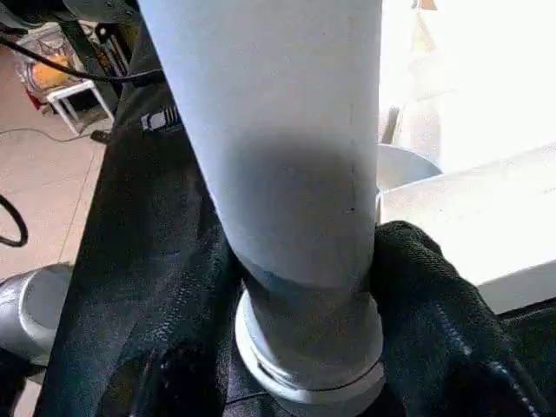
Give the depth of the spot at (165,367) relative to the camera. roughly 0.063 m
